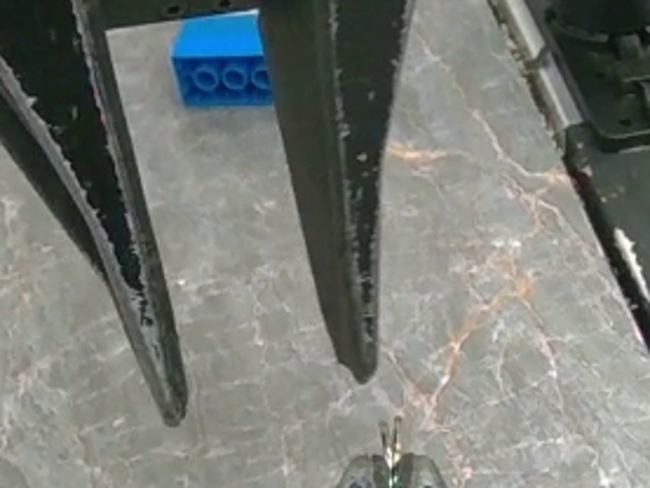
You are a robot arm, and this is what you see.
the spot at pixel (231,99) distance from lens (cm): 57
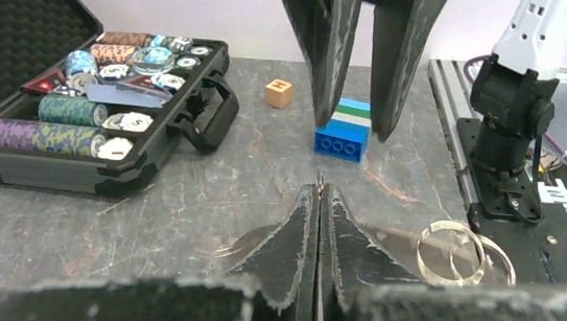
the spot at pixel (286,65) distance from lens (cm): 80
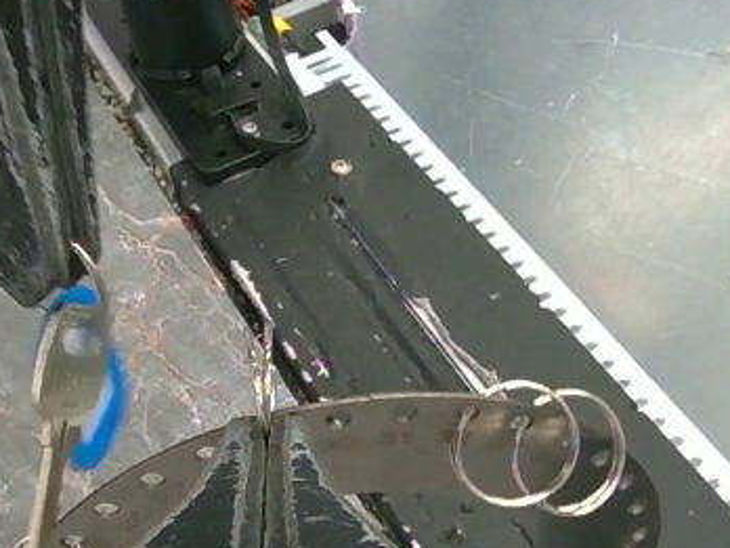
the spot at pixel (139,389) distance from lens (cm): 40
